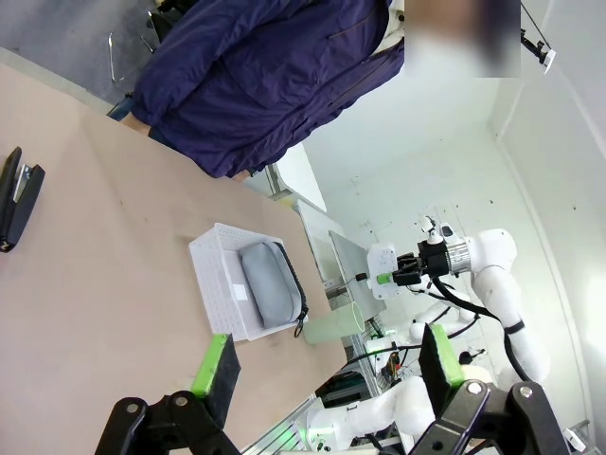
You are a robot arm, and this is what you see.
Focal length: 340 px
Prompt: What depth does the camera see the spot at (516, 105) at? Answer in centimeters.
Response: The spot at (516, 105) sits about 232 centimeters away.

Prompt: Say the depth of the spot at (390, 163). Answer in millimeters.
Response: 3591 millimeters, roughly.

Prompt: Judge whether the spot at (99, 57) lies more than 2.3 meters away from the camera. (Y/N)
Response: N

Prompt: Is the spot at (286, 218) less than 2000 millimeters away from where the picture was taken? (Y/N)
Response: Y

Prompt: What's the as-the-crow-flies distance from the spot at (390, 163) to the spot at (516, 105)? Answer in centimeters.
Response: About 154 centimeters.

